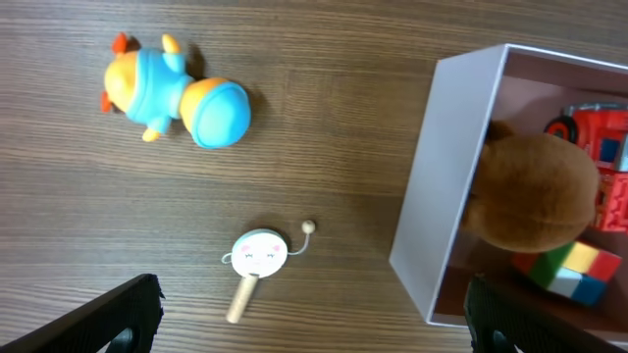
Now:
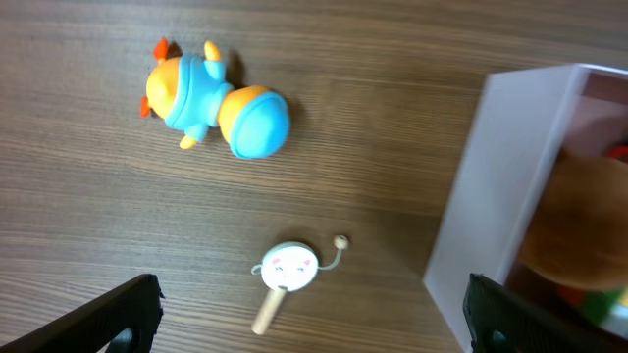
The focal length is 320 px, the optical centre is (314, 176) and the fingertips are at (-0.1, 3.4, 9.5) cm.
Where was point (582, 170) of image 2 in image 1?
[524, 145]
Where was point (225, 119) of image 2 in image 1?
[186, 109]
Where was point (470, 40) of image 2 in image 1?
[419, 29]
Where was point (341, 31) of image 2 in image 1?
[297, 23]
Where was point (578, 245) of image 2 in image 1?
[521, 212]
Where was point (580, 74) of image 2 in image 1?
[505, 53]
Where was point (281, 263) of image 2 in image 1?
[250, 250]
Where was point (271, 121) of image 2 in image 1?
[232, 111]
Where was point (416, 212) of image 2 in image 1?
[379, 194]
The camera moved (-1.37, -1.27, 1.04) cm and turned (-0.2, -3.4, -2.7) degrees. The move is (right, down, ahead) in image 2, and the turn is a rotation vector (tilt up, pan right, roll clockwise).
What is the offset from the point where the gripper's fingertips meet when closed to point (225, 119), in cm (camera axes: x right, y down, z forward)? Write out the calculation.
In image 1: (186, 109)
Lens distortion: small
Without the rotation = (186, 109) rotated by (0.2, 3.4, 2.7) degrees = (211, 104)
Disparity in y = 104 - 119 = -15 px
Pixels from centre = 104 - 176 = -72 px
Depth = (focal length * move down - pixels from centre * move ahead) / disparity = (320 * (-1.27) - (-72) * 1.04) / (-15) = (-406.4 - (-74.88)) / (-15) = -331.52 / (-15) = 22.1 cm
Right of the camera = (x - centre x) * depth / focal length = (225 - 314) * 22.1 / 320 = -6.1 cm
Down from the camera = (y - centre y) * depth / focal length = (119 - 176) * 22.1 / 320 = -3.9 cm
From the fingertips = (right, down, depth) - fingertips = (-6.1, -3.9, 22.1) - (-0.1, 3.4, 9.5) = (-6.0, -7.3, 12.6) cm
If I closed now, would that point be between the fingertips? no
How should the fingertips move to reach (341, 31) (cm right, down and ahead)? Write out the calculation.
In image 1: (297, 23)
Lens distortion: small
Without the rotation = (297, 23) rotated by (0.2, 3.4, 2.7) degrees = (323, 22)
Disparity in x = 323 - 341 = -18 px
Pixels from centre = 323 - 314 = 9 px
Depth = (focal length * move right - pixels from centre * move ahead) / disparity = (320 * (-1.37) - 9 * 1.04) / (-18) = (-438.4 - 9.36) / (-18) = -447.76 / (-18) = 24.9 cm
Right of the camera = (x - centre x) * depth / focal length = (341 - 314) * 24.9 / 320 = 2.1 cm
Down from the camera = (y - centre y) * depth / focal length = (31 - 176) * 24.9 / 320 = -11.3 cm
From the fingertips = (right, down, depth) - fingertips = (2.1, -11.3, 24.9) - (-0.1, 3.4, 9.5) = (2.2, -14.7, 15.4) cm
If I closed now, would that point be between the fingertips? no
